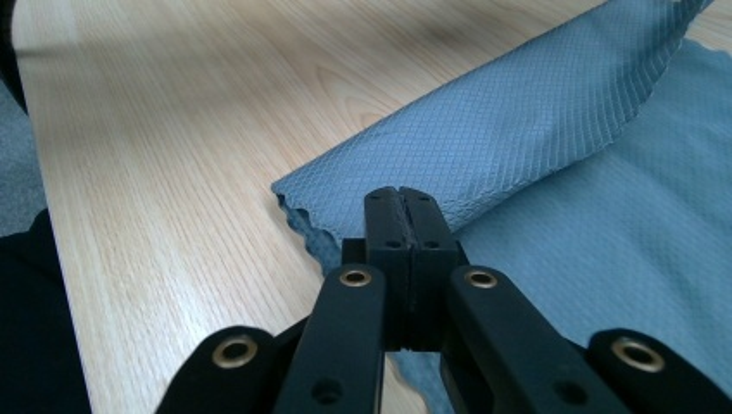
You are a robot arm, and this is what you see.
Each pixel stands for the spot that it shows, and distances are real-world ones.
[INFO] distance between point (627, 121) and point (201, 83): 21 cm.
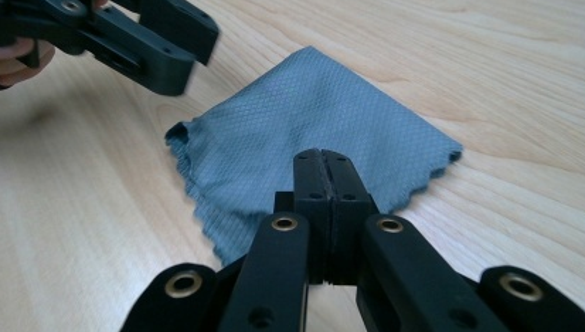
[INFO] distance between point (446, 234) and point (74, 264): 18 cm.
